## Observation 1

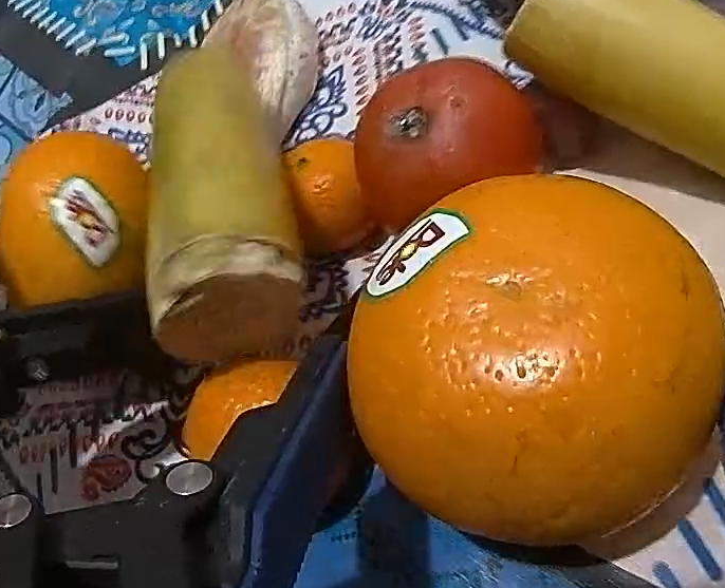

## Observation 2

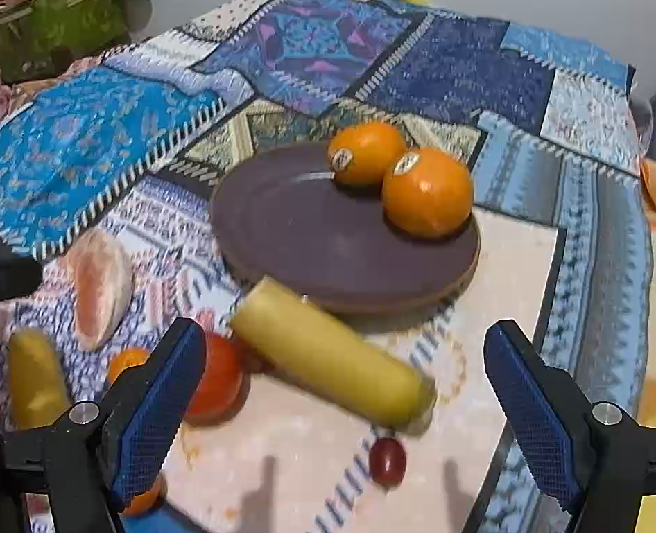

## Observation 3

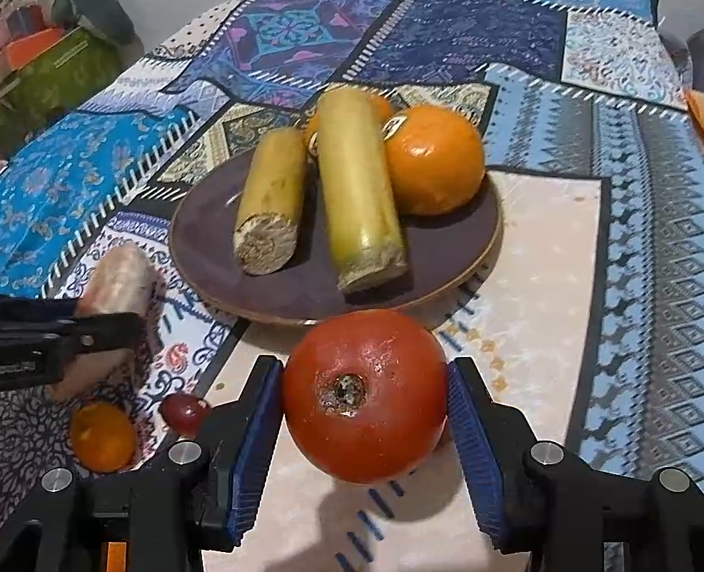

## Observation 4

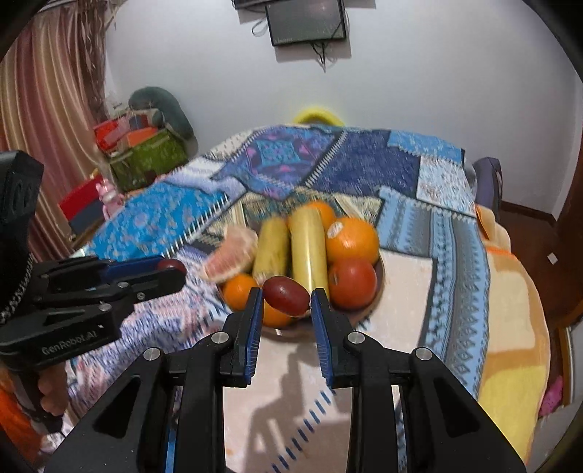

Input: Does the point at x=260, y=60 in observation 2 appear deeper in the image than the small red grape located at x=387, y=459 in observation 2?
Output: yes
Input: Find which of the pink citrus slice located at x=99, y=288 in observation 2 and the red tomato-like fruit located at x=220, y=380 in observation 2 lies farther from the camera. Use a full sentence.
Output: Measured from the camera, the farther of the pink citrus slice located at x=99, y=288 in observation 2 and the red tomato-like fruit located at x=220, y=380 in observation 2 is the pink citrus slice.
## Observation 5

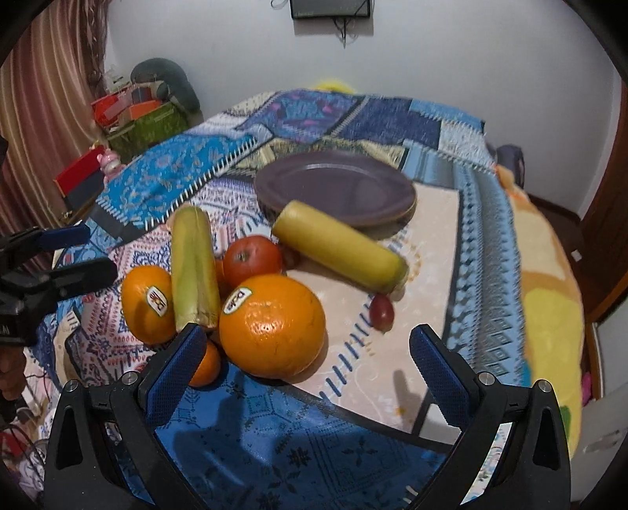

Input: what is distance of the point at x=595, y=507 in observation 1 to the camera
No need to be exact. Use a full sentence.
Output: From the look of it, the point at x=595, y=507 in observation 1 is 3 inches from the camera.
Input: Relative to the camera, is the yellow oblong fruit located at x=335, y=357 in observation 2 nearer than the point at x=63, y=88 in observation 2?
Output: yes
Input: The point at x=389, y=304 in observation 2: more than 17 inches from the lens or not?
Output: no
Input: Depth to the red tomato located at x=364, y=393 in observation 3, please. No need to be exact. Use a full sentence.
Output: The red tomato located at x=364, y=393 in observation 3 is at a depth of 4 inches.
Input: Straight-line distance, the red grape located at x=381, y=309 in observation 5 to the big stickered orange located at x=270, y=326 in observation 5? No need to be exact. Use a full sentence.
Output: From the red grape located at x=381, y=309 in observation 5 to the big stickered orange located at x=270, y=326 in observation 5 it is 3 inches.
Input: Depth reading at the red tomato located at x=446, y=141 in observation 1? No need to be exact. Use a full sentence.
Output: The distance from the camera to the red tomato located at x=446, y=141 in observation 1 is 6 inches.
